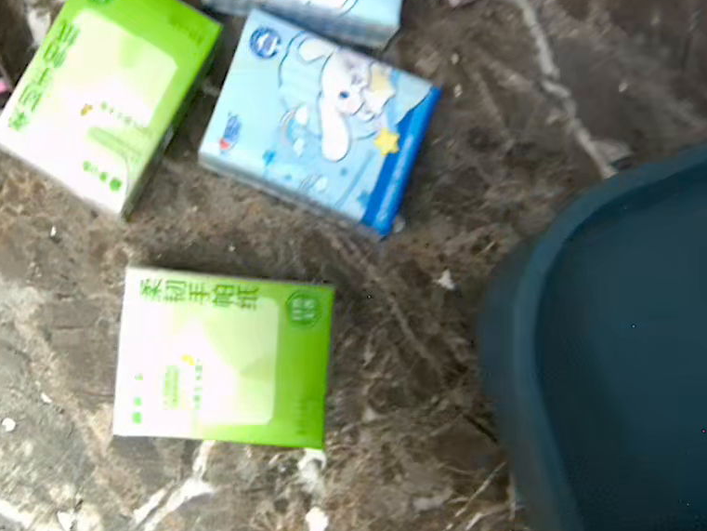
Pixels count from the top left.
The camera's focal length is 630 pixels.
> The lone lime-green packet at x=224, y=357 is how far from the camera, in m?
Around 0.209 metres.
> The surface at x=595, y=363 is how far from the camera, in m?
Around 0.258 metres.
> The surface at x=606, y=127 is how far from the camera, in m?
Around 0.269 metres.
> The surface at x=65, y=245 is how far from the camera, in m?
Around 0.225 metres.
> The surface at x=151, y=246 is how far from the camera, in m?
Around 0.232 metres.
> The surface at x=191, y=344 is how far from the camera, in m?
Around 0.207 metres.
